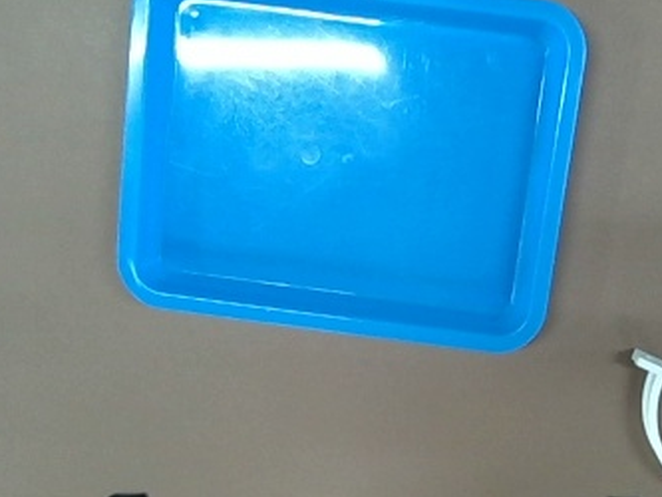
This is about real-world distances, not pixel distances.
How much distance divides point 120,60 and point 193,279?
0.18 metres

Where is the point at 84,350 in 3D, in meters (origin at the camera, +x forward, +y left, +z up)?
(0.663, 0.201, -0.085)

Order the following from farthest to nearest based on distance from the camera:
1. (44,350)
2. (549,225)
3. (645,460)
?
(44,350) → (645,460) → (549,225)

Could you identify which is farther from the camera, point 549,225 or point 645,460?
point 645,460

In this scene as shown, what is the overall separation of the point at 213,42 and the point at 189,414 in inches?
11.87

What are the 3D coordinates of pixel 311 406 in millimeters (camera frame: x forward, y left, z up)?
(641, 15, -130)

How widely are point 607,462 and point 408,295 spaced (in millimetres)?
216

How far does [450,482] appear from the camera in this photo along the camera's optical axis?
24.97 inches

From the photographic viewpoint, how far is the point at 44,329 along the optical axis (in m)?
0.67

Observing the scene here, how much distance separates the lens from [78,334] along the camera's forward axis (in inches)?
26.03

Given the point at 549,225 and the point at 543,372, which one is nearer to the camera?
the point at 549,225

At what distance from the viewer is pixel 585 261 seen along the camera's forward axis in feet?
1.93

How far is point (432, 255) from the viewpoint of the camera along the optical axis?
604mm

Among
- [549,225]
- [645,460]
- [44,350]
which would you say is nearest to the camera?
[549,225]

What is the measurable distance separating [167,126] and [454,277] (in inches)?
9.93

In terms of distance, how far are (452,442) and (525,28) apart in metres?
0.33

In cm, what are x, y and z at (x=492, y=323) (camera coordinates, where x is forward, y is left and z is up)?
(59.1, -12.6, -5.8)

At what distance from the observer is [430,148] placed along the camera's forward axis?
590 millimetres

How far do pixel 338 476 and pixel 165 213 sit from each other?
25.8 cm

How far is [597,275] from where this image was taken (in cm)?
58.7

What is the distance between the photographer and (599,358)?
598 millimetres

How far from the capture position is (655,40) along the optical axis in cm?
55.1

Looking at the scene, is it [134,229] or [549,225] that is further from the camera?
[134,229]
